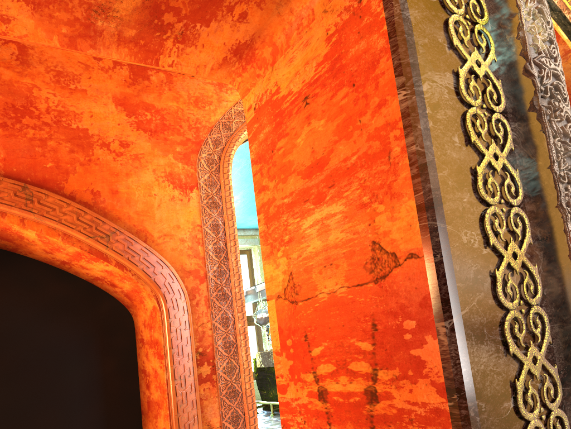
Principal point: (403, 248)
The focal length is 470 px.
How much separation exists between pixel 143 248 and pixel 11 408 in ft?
5.19

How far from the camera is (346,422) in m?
1.72

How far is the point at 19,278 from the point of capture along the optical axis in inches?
154

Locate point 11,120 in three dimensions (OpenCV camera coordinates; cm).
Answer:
(-281, -92, 342)

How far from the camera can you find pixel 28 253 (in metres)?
3.89

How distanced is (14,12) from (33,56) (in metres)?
2.54

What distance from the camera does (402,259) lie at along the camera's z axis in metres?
1.47

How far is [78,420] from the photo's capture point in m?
3.96

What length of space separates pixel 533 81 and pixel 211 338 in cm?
335

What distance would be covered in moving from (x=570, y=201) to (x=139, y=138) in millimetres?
3674

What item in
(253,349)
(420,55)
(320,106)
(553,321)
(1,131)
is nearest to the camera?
(420,55)

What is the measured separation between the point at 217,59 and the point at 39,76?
8.17 feet

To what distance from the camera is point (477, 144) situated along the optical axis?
1568 millimetres

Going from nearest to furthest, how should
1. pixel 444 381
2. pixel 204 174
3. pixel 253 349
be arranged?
pixel 444 381, pixel 204 174, pixel 253 349

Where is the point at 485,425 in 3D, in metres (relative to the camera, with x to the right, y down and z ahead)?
(0.25, 0.50, 1.34)

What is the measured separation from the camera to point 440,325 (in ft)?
4.46

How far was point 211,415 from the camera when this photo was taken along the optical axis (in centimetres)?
389

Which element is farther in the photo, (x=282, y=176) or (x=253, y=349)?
(x=253, y=349)

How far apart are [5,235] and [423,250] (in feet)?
12.1

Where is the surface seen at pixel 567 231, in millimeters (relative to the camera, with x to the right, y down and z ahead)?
(585, -60, 1664)

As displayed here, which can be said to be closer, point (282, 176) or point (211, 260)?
point (282, 176)

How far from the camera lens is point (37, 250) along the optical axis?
376cm

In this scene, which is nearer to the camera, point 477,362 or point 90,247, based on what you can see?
point 477,362
